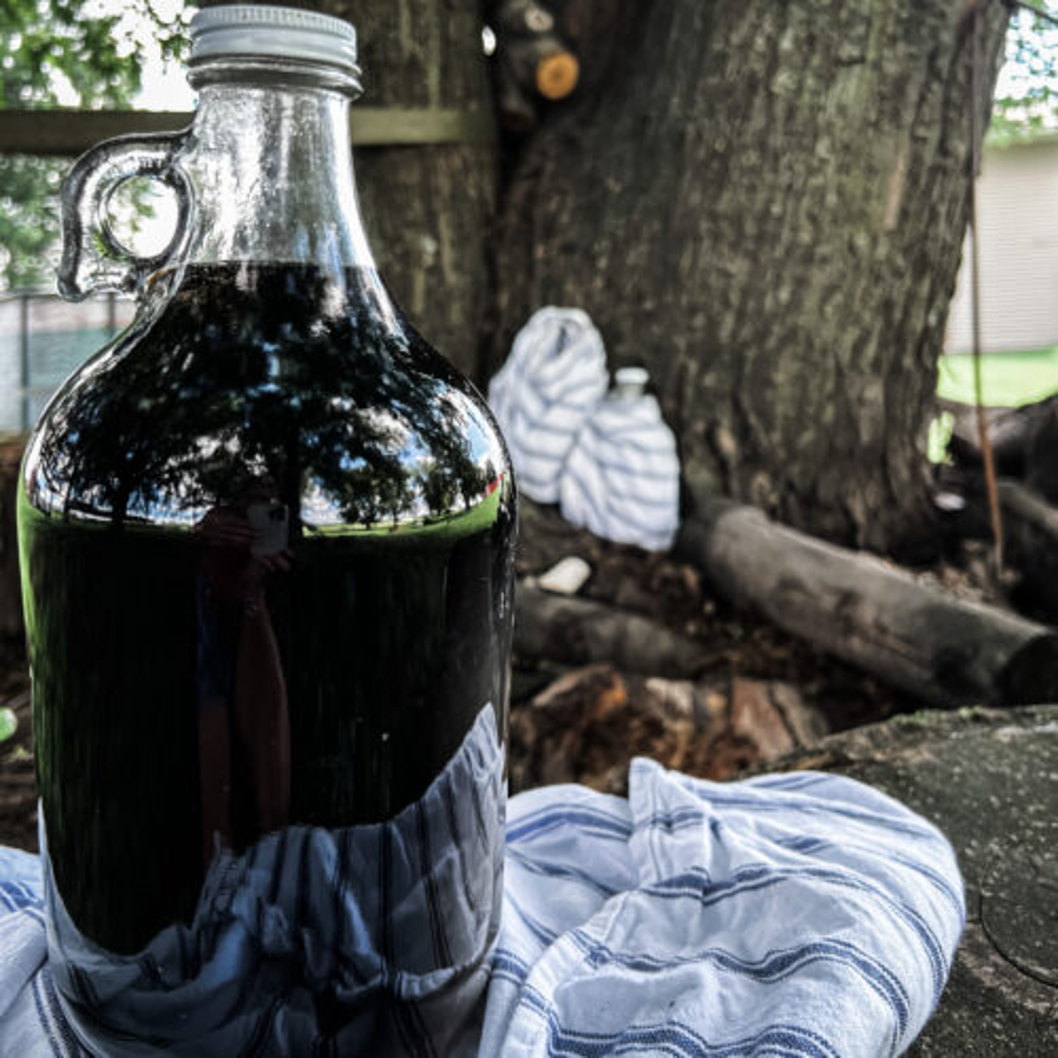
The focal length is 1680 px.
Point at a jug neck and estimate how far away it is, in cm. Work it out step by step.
Position in the image: (274, 176)
Endpoints: (229, 73), (335, 276)
Span in pixels = √((335 - 229)² + (276 - 73)²) = 229 px
Physical span ≈ 5.6 cm
Distance from the camera = focal length · physical span / span in pixels = 1680 · 5.6 / 229 = 41.1 cm
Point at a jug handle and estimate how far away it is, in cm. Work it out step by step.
Position in the image: (94, 223)
Endpoints: (77, 299), (155, 134)
Span in pixels = √((155 - 77)² + (299 - 134)²) = 183 px
Physical span ≈ 4.7 cm
Distance from the camera = focal length · physical span / span in pixels = 1680 · 4.7 / 183 = 43.1 cm
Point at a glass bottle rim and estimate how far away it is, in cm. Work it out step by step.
Position in the image: (274, 73)
Endpoints: (189, 68), (358, 79)
Span in pixels = √((358 - 189)² + (79 - 68)²) = 169 px
Physical span ≈ 4.0 cm
Distance from the camera = focal length · physical span / span in pixels = 1680 · 4.0 / 169 = 39.8 cm
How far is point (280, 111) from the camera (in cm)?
40.8
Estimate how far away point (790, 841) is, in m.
0.53
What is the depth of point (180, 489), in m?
0.39
